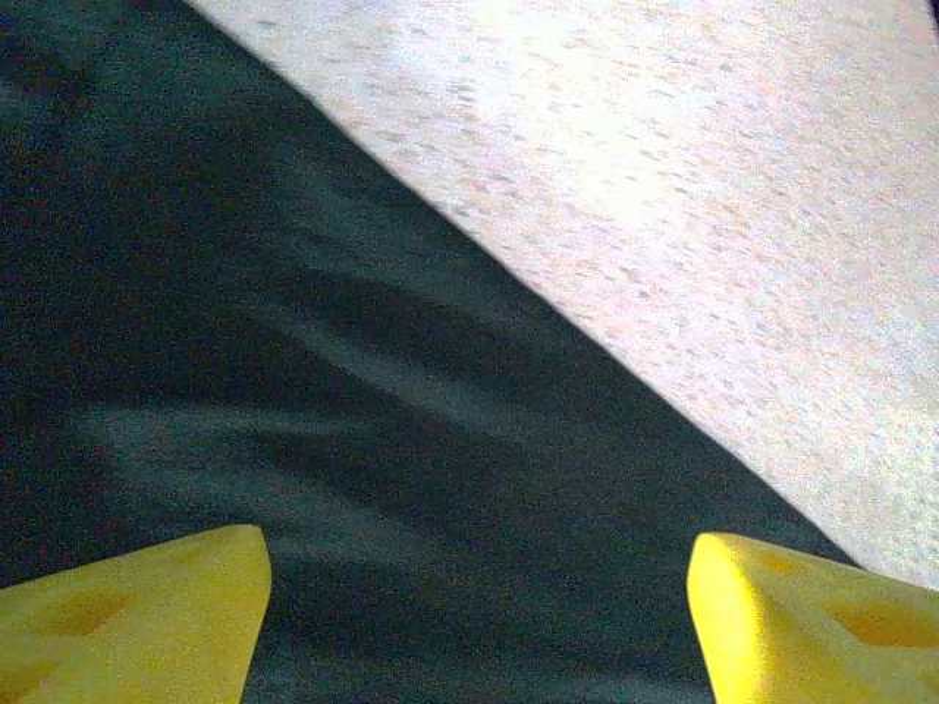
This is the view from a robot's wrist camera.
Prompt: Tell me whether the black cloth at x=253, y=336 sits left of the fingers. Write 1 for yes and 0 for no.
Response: 1

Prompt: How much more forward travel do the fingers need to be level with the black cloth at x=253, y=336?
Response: 6.9 centimeters

